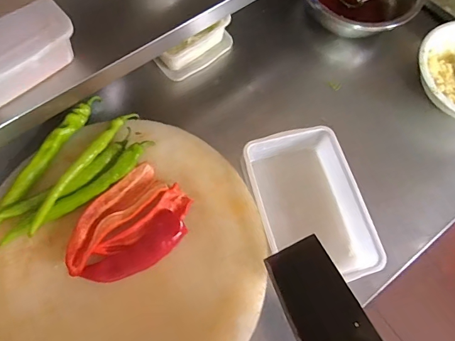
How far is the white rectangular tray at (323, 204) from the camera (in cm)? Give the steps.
Opposite edges: (289, 130), (347, 281)
True size ≈ 28.9 cm
Size in the image = √((347 - 289)² + (281 - 130)²) = 162 px
Focal length ≈ 390 px
Distance = focal length × true size / size in the image = 390 × 28.9 / 162 = 69.6 cm
